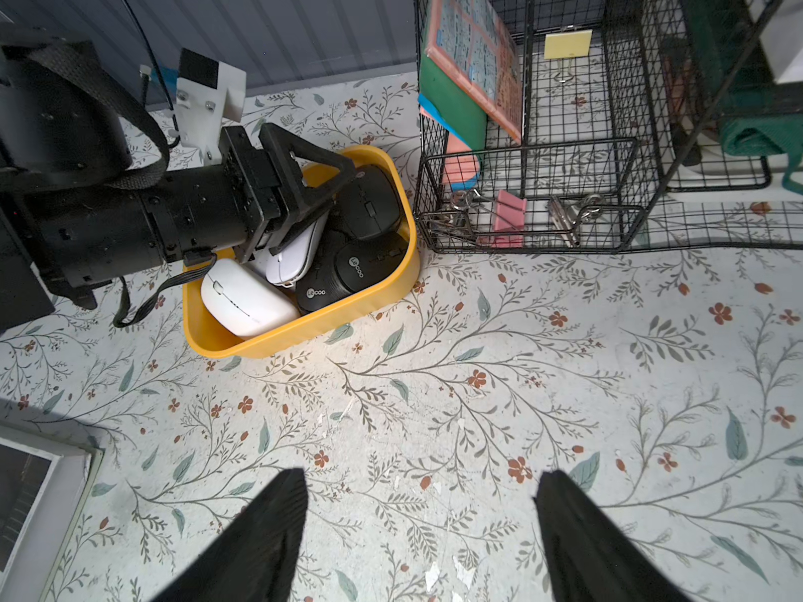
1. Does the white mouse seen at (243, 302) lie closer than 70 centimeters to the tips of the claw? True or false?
True
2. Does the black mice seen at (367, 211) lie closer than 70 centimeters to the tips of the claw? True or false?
True
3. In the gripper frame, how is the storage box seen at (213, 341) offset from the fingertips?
Left by 21.4 centimeters, then down by 10.3 centimeters, then forward by 21.9 centimeters
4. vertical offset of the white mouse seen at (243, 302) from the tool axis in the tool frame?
Down by 7.0 centimeters
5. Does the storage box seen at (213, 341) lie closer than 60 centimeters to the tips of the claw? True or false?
True
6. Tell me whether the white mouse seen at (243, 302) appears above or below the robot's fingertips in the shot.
Above
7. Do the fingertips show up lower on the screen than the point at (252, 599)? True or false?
False
